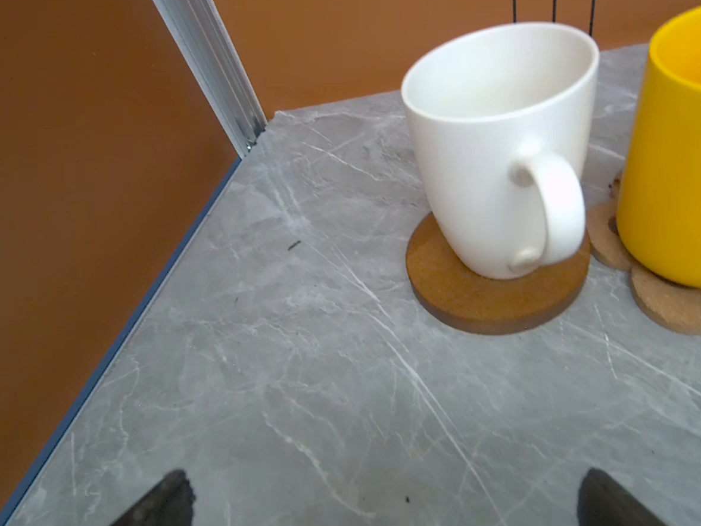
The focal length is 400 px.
What's the depth of the white cup in this frame? Report lengths in millimetres. Leave out the unit.

152

Where in the image can you see a brown disc?

column 483, row 298

Is the tan paw-shaped coaster farther from the camera than the spot at column 611, row 155, or is it the other way around?

spot at column 611, row 155

